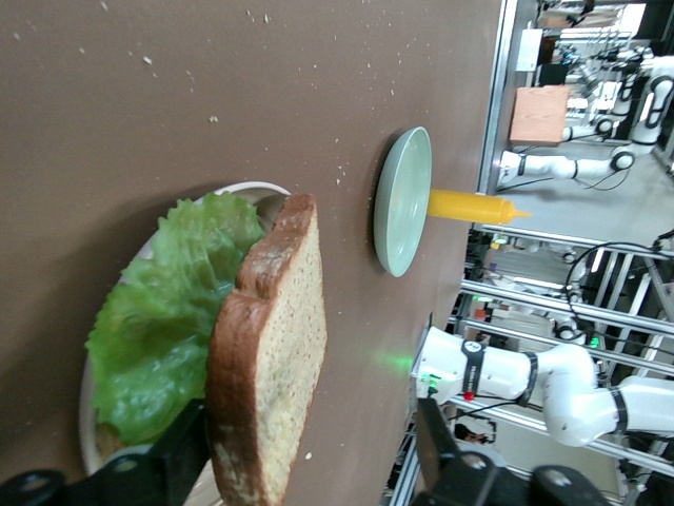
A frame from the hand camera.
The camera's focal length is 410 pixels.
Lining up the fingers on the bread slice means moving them 0.6 inches left and 1.5 inches up.
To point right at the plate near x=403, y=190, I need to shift 3.8 inches right and 4.7 inches up.
